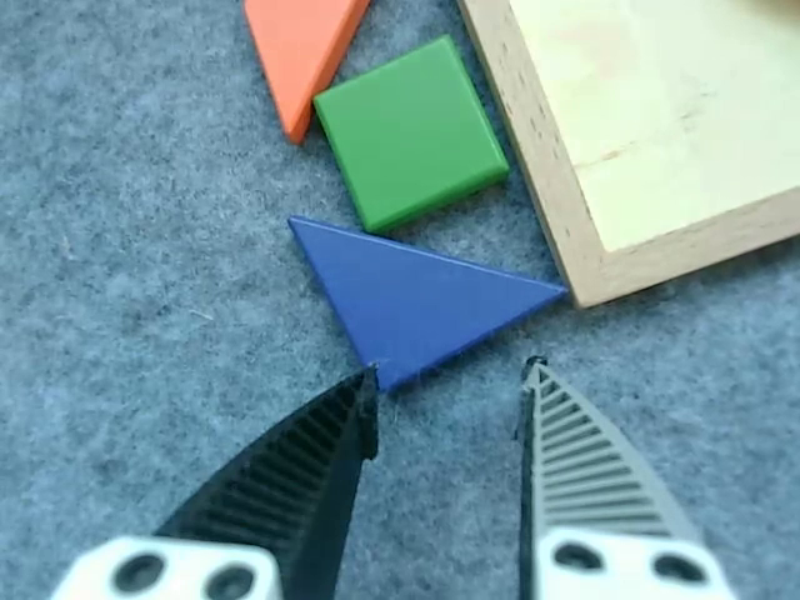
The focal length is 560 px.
Q: What gripper opening do I need for the green square? A rough figure will do. Reply in plain English.
A: I'd put it at 35 mm.
Q: Camera-to-tray range? A rough figure will do. Reply in plain English.
A: Depth: 122 mm.
Q: Checking: how far is the dark blue triangle from my camera right now? A rough figure will do. Reply in plain English.
A: Roughly 123 mm from the viewpoint.
